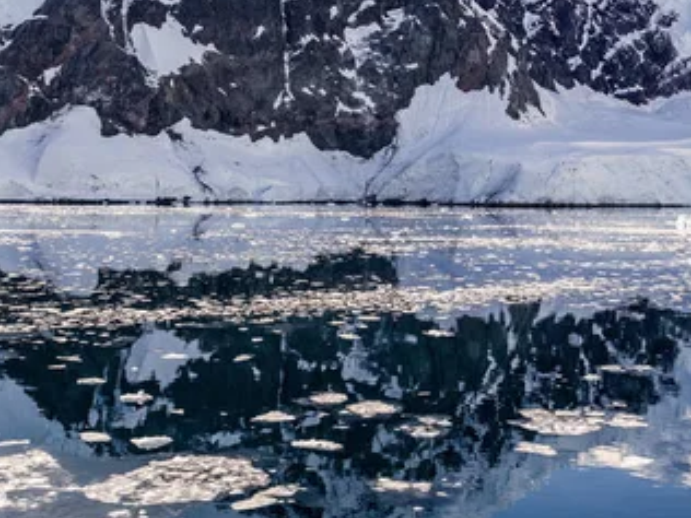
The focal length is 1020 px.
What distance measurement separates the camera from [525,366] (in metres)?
25.2

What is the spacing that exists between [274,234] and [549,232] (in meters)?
19.8

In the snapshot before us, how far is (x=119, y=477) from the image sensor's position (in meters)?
15.8

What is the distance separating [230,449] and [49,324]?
43.4 ft

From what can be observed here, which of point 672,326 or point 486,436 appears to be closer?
point 486,436

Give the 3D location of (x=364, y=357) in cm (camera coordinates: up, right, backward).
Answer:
(-245, 44, -2586)

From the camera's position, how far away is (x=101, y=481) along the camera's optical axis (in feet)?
51.0

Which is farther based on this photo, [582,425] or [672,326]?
[672,326]

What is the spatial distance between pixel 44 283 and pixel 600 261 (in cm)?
2704

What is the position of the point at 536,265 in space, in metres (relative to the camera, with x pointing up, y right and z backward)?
(-0.27, 8.84, -48.80)

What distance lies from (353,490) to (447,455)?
2.64 m

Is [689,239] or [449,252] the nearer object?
[449,252]

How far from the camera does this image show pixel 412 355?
26.2 metres

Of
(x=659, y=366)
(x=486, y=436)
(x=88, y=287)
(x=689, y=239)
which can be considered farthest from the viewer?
(x=689, y=239)

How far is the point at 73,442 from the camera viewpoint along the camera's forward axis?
17.8 meters

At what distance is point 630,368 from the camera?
25.3 m

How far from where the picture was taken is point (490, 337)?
94.4 ft

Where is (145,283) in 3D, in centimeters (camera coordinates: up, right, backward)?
(-96, -785, -3970)

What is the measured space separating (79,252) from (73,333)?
2492 cm

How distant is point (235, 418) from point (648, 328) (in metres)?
15.7

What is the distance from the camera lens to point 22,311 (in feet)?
103

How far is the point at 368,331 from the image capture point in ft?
96.6

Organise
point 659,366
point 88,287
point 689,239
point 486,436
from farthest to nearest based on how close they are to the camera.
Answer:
point 689,239
point 88,287
point 659,366
point 486,436
